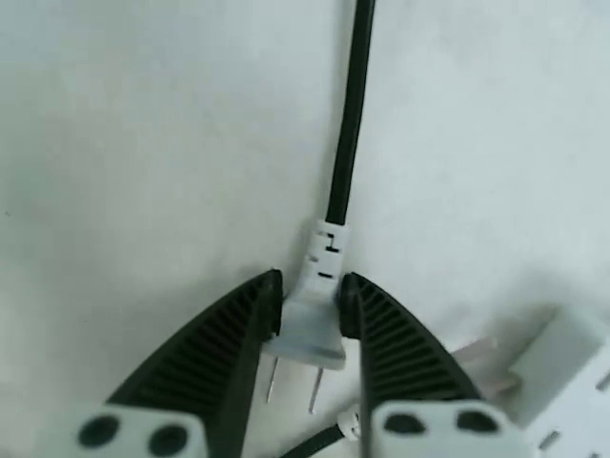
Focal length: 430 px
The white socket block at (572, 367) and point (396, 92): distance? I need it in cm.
9.6 cm

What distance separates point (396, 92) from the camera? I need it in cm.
12.5 cm

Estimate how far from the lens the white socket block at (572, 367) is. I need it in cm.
12.8 cm

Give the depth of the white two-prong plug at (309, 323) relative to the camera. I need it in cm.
13.1 cm

